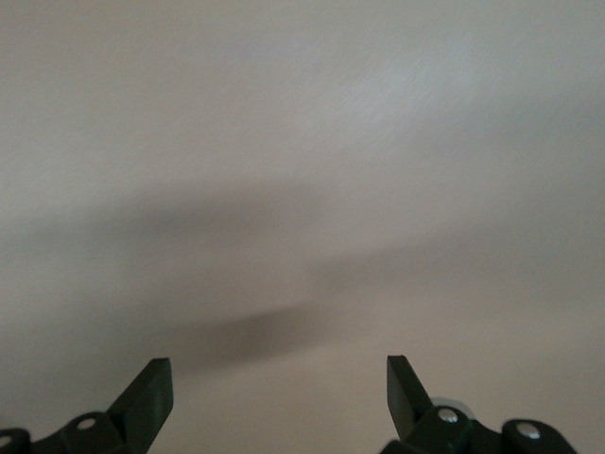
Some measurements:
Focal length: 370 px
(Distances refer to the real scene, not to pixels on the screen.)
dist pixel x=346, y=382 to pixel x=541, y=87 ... 9.2 inches
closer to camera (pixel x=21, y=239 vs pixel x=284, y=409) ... Pixel x=21, y=239
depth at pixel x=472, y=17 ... 8.6 inches
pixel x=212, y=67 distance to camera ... 8.4 inches
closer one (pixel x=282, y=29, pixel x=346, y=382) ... Pixel x=282, y=29
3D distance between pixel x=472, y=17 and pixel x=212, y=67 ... 6.3 inches
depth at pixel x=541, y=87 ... 9.0 inches
